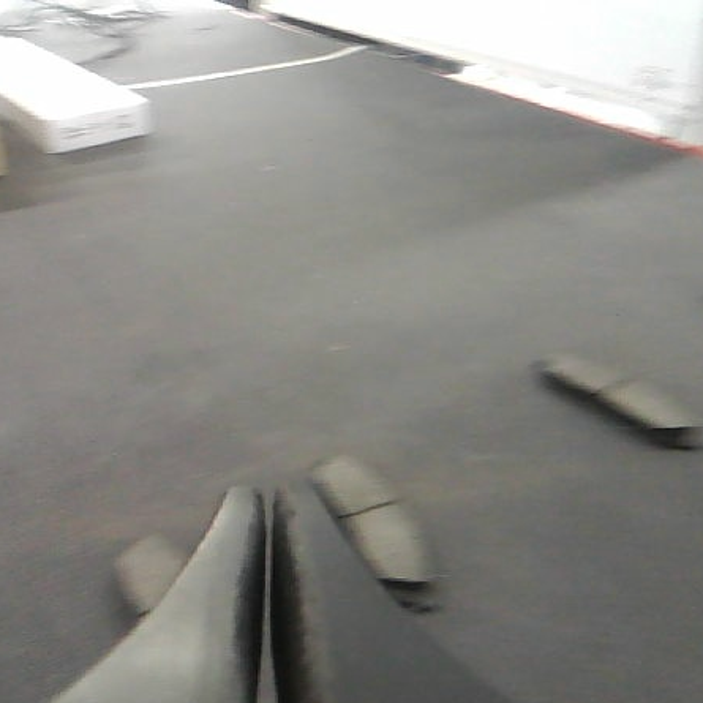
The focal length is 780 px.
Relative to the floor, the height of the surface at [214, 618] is 9.8 inches.
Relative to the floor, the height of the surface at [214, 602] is 9.8 inches.
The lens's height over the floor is 12.7 inches.
